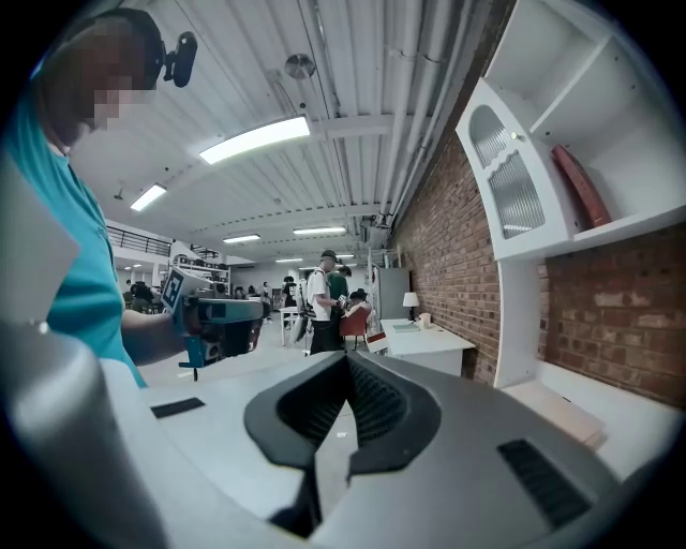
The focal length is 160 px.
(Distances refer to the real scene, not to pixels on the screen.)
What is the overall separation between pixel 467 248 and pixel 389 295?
5.003ft

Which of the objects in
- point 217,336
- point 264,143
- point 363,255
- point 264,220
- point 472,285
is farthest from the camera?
point 363,255

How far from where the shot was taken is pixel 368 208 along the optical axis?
3.124 metres

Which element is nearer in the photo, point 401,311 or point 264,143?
point 264,143

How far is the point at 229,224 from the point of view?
3508mm

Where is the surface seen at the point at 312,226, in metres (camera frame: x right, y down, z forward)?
(-0.705, -1.054, 3.534)

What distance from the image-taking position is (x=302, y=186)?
2.466 meters

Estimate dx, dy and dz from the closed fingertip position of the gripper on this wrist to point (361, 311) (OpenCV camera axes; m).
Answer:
(0.329, 0.628, 2.733)

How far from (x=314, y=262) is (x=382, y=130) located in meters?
3.431

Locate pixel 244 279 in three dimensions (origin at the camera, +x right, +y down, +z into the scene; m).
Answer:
(-2.959, 0.175, 4.413)

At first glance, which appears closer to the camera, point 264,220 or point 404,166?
point 404,166

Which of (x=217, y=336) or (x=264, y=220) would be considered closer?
(x=217, y=336)

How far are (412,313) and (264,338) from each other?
129.10 inches

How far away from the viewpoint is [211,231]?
355.8 cm

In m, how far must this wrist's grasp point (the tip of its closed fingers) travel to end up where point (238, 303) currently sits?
0.163

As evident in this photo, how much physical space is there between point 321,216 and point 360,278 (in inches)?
75.51

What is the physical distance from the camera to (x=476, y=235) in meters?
0.921

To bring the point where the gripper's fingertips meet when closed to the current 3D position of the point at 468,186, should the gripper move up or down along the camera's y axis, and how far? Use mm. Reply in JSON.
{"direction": "up", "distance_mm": 682}

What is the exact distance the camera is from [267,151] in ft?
5.306

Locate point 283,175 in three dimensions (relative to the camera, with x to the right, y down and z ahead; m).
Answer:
(-0.907, -1.480, 2.141)

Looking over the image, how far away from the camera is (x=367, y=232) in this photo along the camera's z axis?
385.4 centimetres

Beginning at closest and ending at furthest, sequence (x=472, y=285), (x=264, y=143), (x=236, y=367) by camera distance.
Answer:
(x=472, y=285) → (x=264, y=143) → (x=236, y=367)

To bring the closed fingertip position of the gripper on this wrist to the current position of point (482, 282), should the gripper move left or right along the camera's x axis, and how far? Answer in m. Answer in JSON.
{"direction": "right", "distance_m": 0.931}

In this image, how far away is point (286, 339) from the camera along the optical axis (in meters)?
3.522

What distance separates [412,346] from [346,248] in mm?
3501

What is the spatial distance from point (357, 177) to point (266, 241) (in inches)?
121.75

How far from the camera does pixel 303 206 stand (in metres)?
3.129
